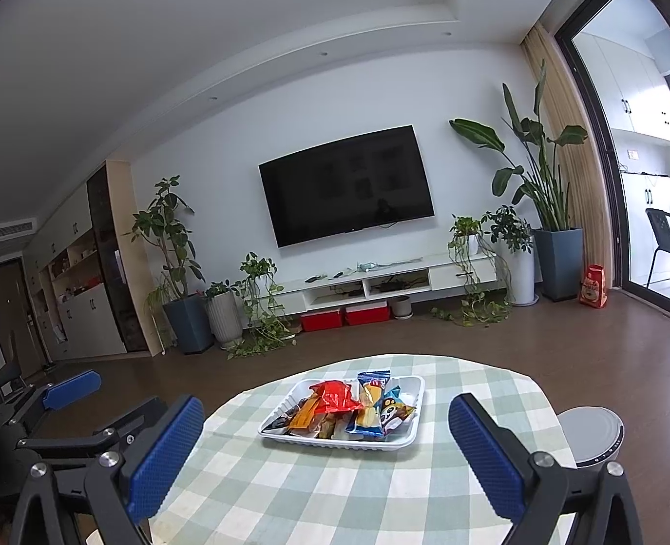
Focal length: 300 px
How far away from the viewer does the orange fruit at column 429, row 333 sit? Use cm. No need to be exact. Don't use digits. not found
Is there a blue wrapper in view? yes
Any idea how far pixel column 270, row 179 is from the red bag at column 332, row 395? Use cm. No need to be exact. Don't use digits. two hundred thirty-seven centimetres
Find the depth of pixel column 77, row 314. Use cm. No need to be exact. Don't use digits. three hundred four centimetres
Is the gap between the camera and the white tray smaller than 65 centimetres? yes
